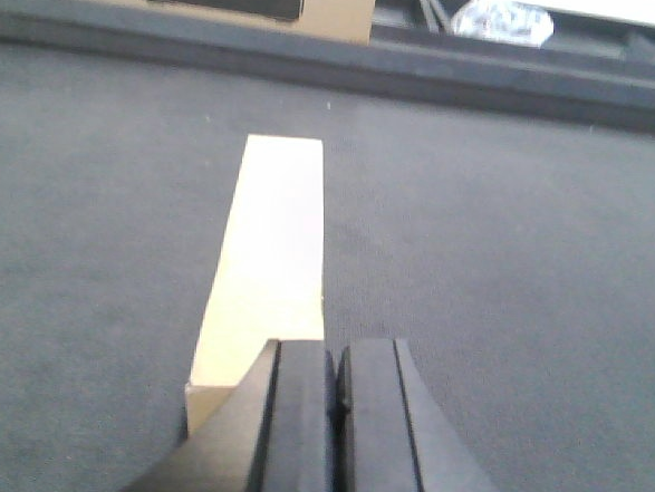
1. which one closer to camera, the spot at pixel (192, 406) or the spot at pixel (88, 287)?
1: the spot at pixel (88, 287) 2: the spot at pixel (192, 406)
2
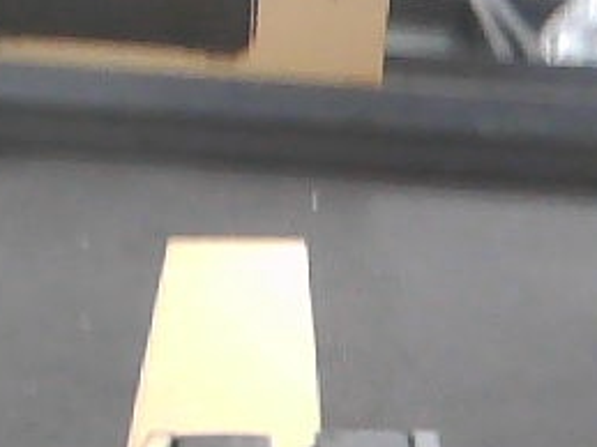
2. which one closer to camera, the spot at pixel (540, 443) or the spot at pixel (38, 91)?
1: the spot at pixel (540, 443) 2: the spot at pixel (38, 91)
1
